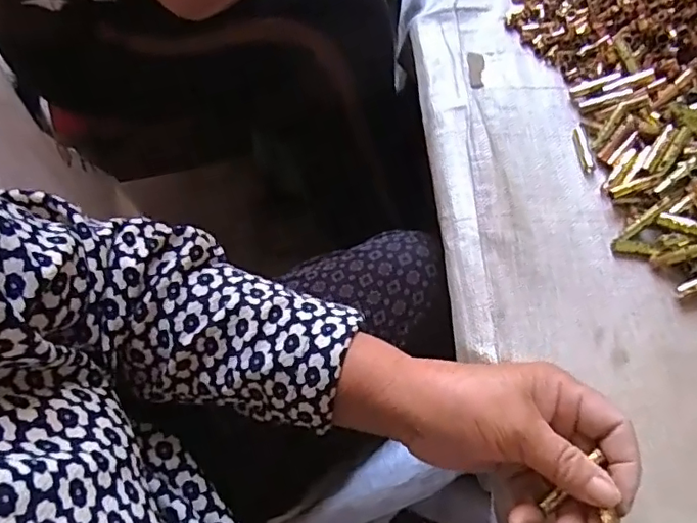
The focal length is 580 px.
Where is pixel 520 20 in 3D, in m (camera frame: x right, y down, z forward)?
(0.154, -0.216, 0.518)

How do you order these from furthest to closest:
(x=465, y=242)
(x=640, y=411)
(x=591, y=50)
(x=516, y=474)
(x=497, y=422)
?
(x=591, y=50), (x=465, y=242), (x=640, y=411), (x=516, y=474), (x=497, y=422)

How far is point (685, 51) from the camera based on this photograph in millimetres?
448

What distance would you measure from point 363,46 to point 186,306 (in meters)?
0.355

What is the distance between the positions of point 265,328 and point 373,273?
0.135 metres

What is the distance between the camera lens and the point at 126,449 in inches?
11.50

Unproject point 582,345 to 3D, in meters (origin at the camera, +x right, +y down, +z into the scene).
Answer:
(0.153, 0.055, 0.377)

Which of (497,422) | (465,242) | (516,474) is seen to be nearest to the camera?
(497,422)

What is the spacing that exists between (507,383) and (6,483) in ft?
0.741

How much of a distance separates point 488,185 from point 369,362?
0.182 metres

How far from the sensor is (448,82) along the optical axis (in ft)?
1.590

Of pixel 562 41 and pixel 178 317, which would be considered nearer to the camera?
pixel 178 317

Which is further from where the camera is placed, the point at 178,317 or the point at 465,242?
the point at 465,242

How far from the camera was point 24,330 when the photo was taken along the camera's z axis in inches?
9.74

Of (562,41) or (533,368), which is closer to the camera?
(533,368)

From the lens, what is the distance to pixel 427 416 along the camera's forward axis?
0.295m

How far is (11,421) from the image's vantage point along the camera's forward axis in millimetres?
254

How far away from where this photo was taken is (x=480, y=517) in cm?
52.5

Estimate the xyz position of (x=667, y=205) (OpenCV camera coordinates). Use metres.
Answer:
(0.222, -0.039, 0.401)

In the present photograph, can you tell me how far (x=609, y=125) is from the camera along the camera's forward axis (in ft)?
1.466

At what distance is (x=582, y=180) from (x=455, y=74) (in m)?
0.139

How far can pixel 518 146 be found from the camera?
0.457m

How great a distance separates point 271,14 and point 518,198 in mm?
270
